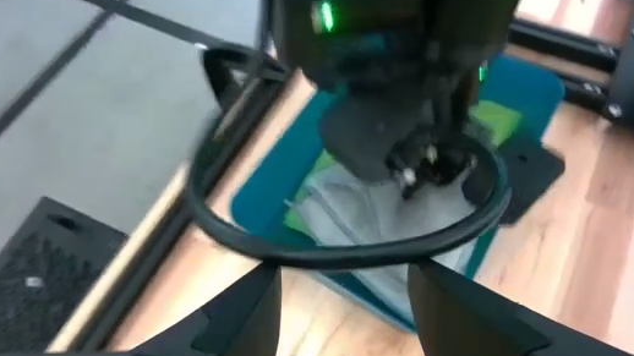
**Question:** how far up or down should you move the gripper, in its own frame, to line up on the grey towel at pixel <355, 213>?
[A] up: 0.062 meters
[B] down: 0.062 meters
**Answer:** [B] down: 0.062 meters

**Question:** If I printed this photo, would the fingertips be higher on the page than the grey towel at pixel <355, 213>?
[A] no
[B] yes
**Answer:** [A] no

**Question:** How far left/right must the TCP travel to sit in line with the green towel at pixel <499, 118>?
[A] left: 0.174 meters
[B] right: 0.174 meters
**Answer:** [B] right: 0.174 meters

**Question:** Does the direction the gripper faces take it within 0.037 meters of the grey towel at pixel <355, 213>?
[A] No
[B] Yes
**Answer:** [A] No

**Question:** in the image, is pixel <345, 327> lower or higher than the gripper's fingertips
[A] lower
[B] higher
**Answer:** [A] lower

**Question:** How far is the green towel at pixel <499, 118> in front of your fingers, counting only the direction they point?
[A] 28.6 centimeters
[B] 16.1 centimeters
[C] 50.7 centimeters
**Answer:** [A] 28.6 centimeters

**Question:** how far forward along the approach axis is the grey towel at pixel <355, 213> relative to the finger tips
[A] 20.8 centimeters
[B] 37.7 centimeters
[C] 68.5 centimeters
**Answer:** [A] 20.8 centimeters

